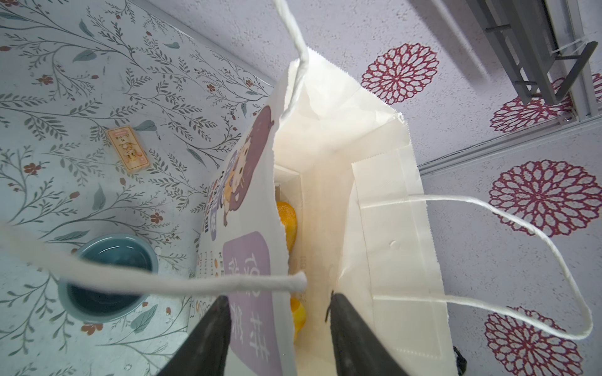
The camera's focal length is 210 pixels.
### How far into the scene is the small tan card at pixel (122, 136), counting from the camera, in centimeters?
The camera sees the small tan card at pixel (122, 136) at a depth of 29.0 centimeters.

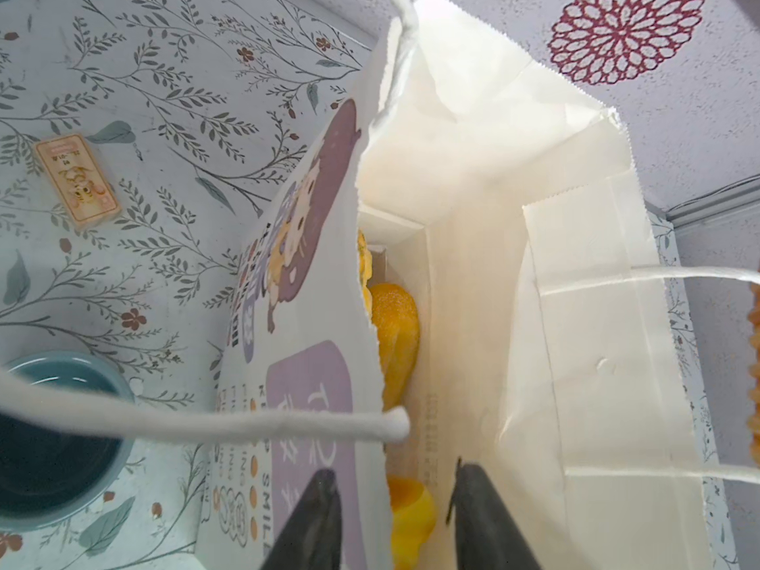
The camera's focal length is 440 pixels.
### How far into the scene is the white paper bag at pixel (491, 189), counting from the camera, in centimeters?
The camera sees the white paper bag at pixel (491, 189) at a depth of 24.4 centimeters.

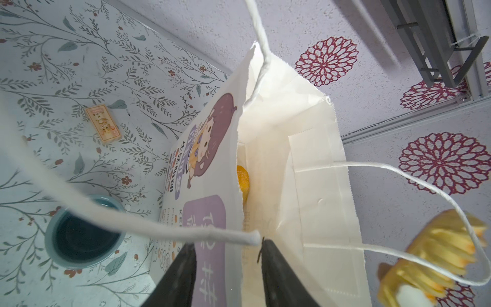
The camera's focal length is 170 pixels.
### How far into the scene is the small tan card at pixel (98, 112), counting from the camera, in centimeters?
The camera sees the small tan card at pixel (98, 112) at a depth of 28.9 centimeters.

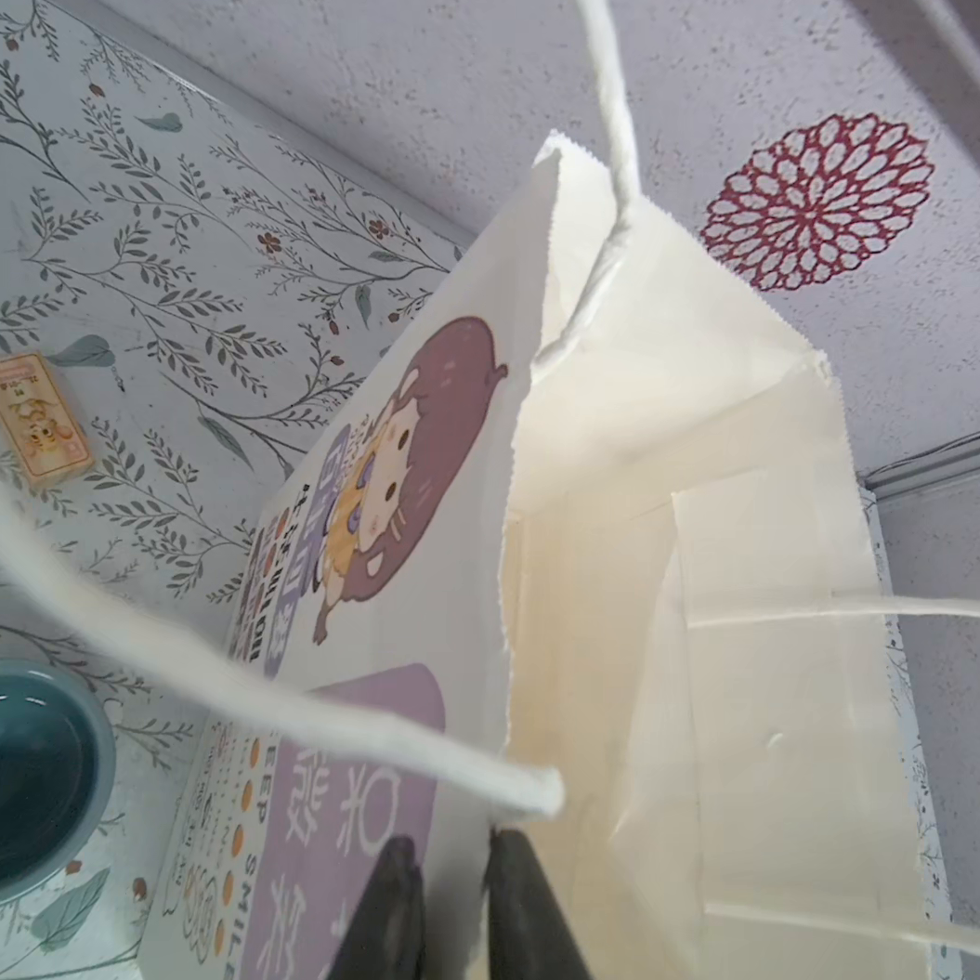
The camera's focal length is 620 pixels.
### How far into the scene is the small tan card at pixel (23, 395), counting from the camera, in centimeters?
The camera sees the small tan card at pixel (23, 395) at a depth of 30.1 centimeters.

